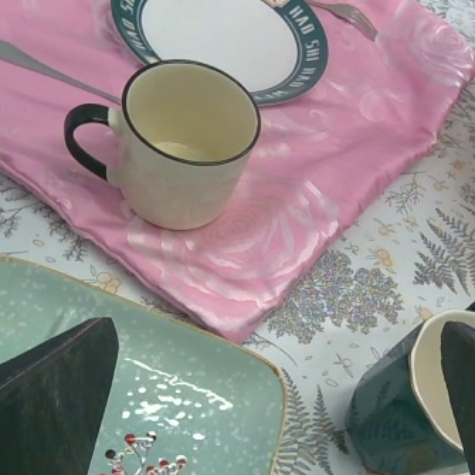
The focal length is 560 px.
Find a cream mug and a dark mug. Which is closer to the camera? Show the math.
Cream mug: at (185, 124), depth ≈ 41.0 cm
Dark mug: at (401, 426), depth ≈ 29.5 cm
Compare the depths: 29.5 < 41.0
Closer: dark mug
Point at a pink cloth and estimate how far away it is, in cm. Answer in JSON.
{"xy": [336, 145], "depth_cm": 48.9}
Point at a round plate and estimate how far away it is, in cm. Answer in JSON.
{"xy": [200, 6], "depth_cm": 52.2}
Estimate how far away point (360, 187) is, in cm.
45.8
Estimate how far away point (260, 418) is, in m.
0.344
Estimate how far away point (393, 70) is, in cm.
56.9
